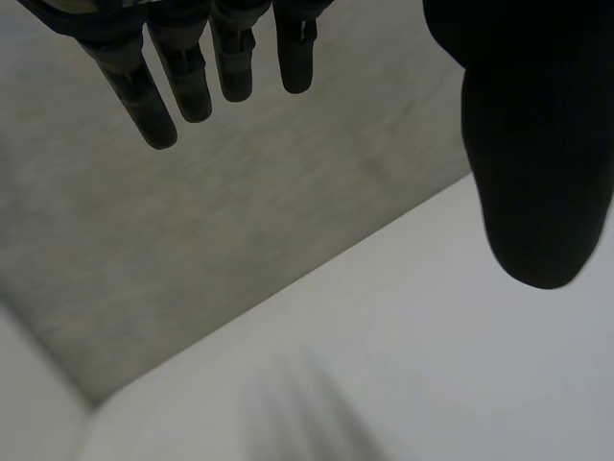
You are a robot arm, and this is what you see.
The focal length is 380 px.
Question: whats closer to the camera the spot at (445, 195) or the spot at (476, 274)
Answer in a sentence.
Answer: Pretty sure it's the spot at (476, 274).

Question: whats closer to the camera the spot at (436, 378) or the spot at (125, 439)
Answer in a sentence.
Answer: Pretty sure it's the spot at (436, 378).

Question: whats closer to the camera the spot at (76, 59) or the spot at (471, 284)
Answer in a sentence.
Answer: Pretty sure it's the spot at (471, 284).

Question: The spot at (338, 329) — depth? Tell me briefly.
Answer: Approximately 45 centimetres.

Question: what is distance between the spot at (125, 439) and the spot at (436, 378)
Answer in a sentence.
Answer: That's roughly 39 centimetres.

